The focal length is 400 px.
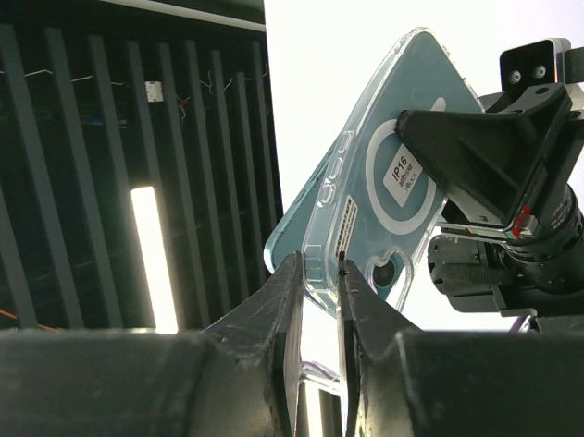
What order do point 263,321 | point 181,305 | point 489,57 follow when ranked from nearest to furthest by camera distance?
point 263,321, point 489,57, point 181,305

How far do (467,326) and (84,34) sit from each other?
2343 millimetres

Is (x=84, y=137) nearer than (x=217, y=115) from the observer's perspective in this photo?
Yes

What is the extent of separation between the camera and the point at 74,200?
2.254 m

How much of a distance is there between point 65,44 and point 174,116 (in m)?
0.618

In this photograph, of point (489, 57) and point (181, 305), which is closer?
point (489, 57)

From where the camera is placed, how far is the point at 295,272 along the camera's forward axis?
0.403ft

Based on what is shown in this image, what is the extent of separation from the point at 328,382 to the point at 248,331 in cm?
98.0

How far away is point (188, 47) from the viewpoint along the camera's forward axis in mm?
2394

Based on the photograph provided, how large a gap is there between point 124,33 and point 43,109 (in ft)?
1.921

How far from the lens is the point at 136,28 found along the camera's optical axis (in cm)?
226.3

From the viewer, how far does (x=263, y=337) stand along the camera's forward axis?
7.5 cm

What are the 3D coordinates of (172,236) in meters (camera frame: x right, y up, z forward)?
(-0.700, -0.110, 2.446)

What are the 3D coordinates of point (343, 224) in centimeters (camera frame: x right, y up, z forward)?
(2.1, -0.2, 15.9)

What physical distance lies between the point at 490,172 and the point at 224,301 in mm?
2595

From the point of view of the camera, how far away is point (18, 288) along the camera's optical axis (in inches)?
84.94

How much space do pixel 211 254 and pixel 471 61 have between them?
2.198m

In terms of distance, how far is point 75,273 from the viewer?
2.296m

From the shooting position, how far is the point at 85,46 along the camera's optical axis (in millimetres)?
2195

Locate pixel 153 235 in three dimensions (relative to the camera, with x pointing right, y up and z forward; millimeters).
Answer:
(-751, -91, 2262)

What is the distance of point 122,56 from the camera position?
90.61 inches

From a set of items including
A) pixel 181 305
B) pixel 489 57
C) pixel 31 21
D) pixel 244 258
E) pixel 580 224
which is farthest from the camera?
pixel 244 258

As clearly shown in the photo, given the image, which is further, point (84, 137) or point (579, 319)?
point (84, 137)
